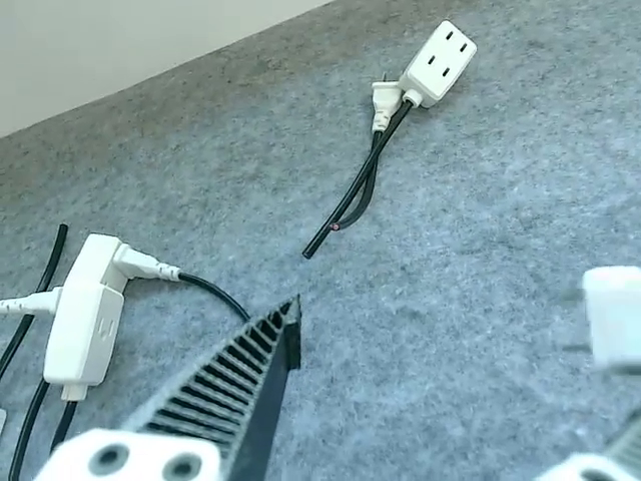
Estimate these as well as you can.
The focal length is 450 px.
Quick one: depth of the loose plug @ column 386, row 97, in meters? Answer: 0.298 m
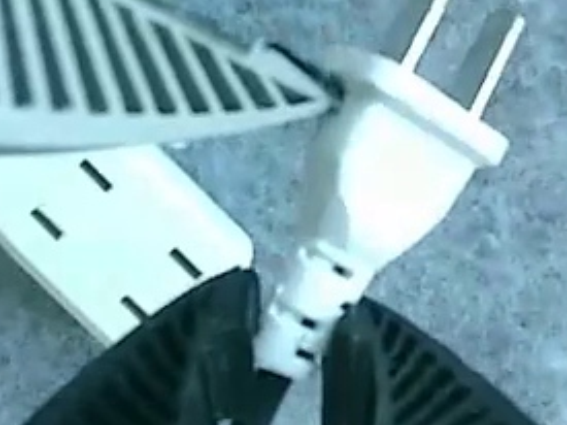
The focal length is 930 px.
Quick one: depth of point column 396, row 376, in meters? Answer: 0.110 m
